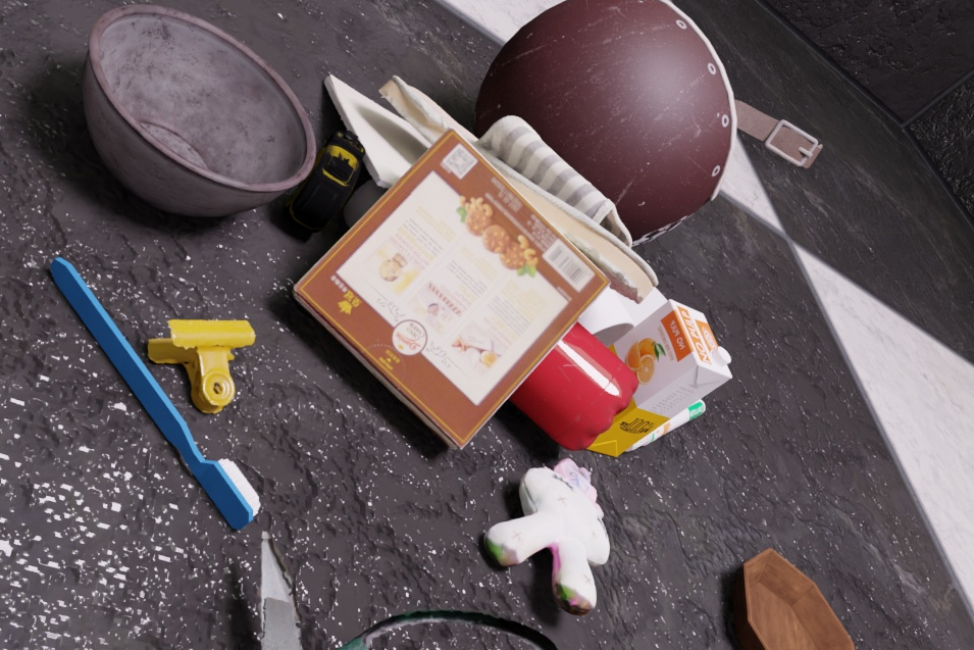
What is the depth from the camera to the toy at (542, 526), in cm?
59.8
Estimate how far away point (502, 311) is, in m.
0.62
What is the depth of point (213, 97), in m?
0.53
